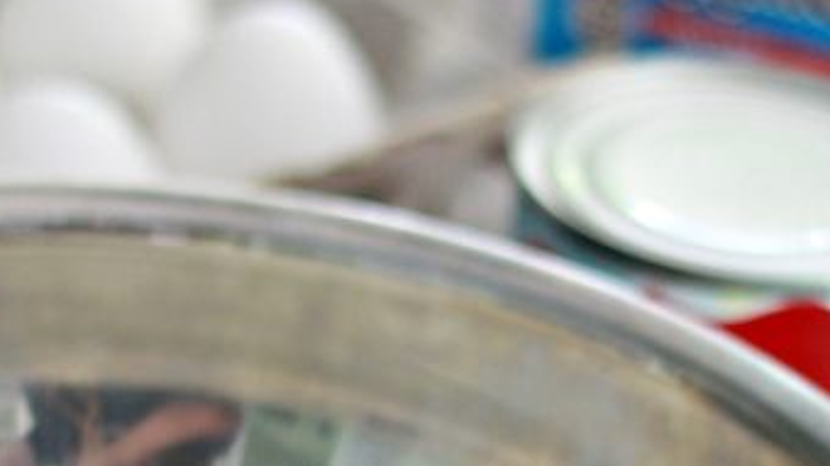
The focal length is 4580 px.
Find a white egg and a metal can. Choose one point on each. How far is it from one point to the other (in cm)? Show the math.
White egg: at (272, 96), depth ≈ 86.4 cm
Metal can: at (762, 218), depth ≈ 77.0 cm
Difference across the image ≈ 9.1 cm
Depth difference = 86.4 - 77.0 = 9.4 cm
Straight-line distance = √(difference across the image² + depth difference²) = √(9.1² + 9.4²) = 13.1 cm
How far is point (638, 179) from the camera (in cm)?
77.6
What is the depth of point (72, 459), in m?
0.759
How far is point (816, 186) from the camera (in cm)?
77.9
